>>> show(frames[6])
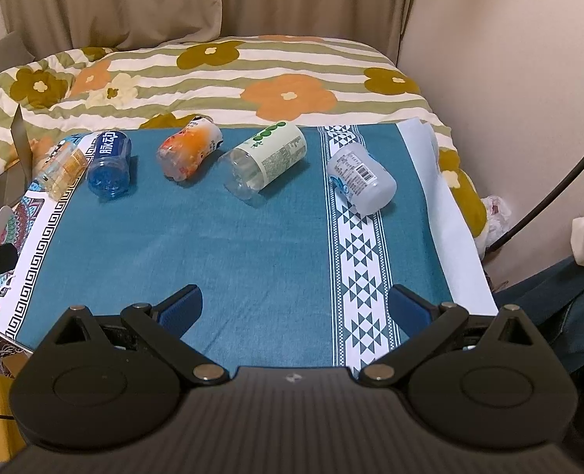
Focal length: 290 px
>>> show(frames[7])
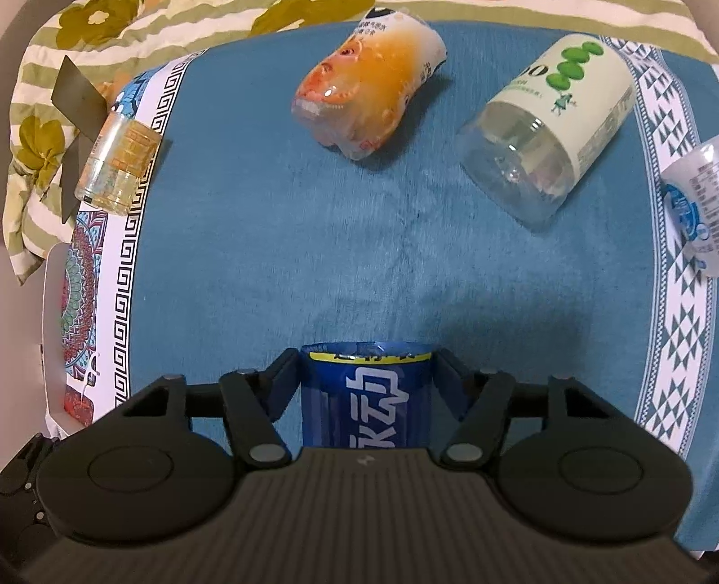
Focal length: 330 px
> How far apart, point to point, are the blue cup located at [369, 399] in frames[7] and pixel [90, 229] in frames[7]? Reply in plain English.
I'd say 0.34 m.
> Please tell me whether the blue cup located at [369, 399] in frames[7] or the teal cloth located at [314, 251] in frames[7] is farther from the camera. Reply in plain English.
Probably the teal cloth.
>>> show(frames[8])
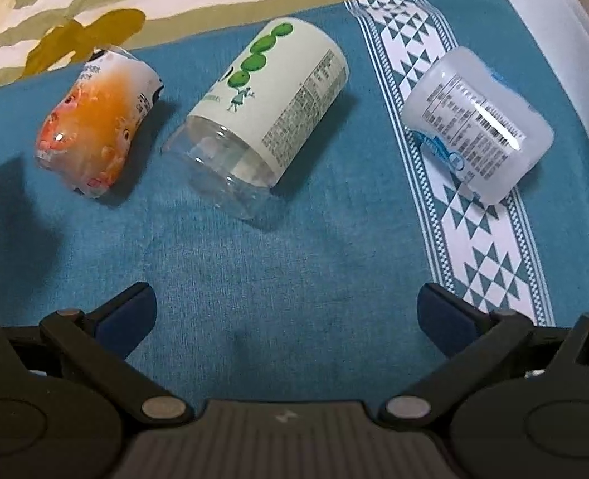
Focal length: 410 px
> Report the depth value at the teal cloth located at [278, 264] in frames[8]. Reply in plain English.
Close to 0.23 m.
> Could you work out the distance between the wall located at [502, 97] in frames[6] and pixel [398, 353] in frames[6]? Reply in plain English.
It's about 0.91 m.
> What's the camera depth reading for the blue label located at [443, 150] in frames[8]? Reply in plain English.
About 0.21 m.
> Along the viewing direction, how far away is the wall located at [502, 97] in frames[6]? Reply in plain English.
About 0.60 m.
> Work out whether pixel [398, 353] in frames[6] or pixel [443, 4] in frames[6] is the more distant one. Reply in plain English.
Pixel [443, 4] in frames[6] is further away.
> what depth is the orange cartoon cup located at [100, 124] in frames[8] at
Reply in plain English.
The orange cartoon cup located at [100, 124] in frames[8] sits about 0.22 m away.
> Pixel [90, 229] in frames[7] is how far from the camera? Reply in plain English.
Close to 0.27 m.
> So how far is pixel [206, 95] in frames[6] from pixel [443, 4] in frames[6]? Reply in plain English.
Roughly 0.96 m in a straight line.
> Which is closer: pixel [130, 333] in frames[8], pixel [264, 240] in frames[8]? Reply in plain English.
Pixel [130, 333] in frames[8], I think.
